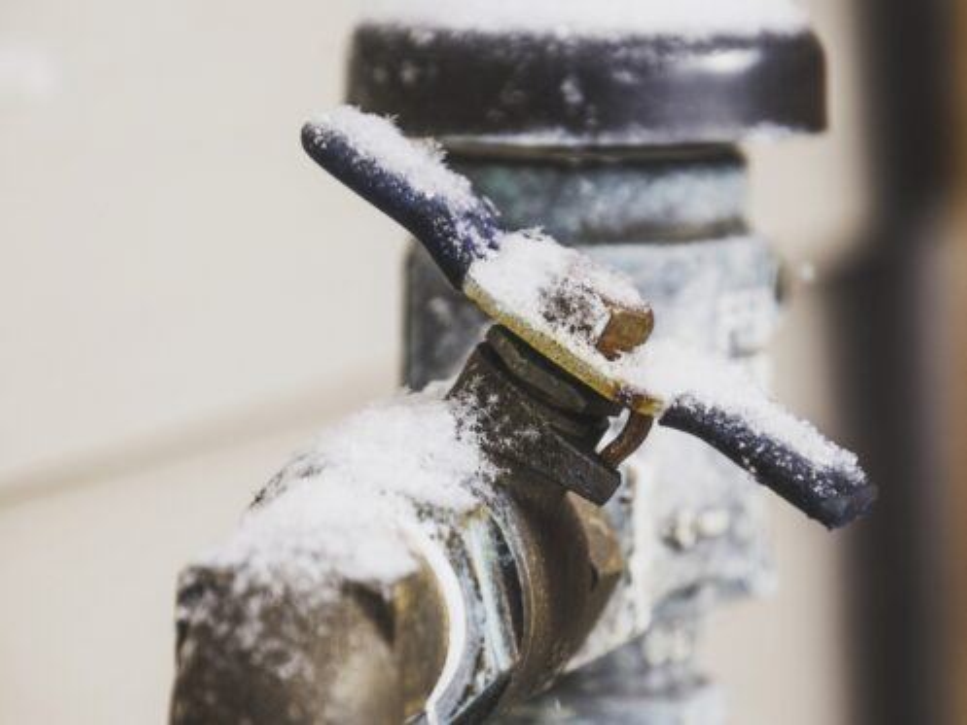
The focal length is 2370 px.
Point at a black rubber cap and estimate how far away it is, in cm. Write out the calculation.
Pixel: (590, 86)
Edge pixels: (349, 78), (823, 90)
Size in the image = √((823 - 349)² + (90 - 78)²) = 474 px
Real size ≈ 6.7 cm
Depth = focal length · real size / size in the image = 2370 · 6.7 / 474 = 33.5 cm
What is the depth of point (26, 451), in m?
0.42
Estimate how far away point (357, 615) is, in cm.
25.6
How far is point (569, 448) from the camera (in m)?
0.29
